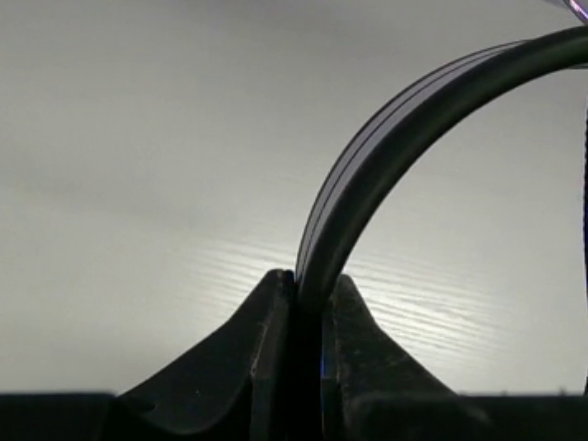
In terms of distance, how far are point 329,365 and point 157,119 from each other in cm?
38.4

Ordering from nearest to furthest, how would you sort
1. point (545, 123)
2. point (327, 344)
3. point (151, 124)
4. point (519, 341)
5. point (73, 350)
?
point (327, 344) < point (73, 350) < point (151, 124) < point (519, 341) < point (545, 123)

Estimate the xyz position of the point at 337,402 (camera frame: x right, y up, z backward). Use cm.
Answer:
(0.5, -2.1, -7.5)

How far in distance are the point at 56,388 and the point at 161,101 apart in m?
0.200

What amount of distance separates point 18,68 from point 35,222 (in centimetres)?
10.5

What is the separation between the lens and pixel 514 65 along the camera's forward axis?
0.117 meters

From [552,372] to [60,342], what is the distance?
354 mm

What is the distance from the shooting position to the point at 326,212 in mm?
124

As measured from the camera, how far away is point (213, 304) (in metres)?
0.429

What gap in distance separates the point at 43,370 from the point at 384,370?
1.153ft

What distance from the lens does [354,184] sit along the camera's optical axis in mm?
118

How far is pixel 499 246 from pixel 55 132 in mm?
335

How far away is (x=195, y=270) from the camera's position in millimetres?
432

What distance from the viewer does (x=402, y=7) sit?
0.535 meters

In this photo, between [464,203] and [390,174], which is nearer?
[390,174]

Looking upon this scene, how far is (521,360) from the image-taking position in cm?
48.1

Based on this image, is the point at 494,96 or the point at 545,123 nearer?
the point at 494,96

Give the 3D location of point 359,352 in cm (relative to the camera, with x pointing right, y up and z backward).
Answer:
(1.0, -1.9, -9.5)

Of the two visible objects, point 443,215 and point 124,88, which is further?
point 443,215

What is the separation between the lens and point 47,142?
0.428 metres

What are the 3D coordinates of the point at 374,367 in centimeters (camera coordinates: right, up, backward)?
(1.1, -2.0, -8.9)

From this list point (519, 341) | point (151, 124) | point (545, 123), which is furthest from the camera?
point (545, 123)

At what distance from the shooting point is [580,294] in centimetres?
51.2
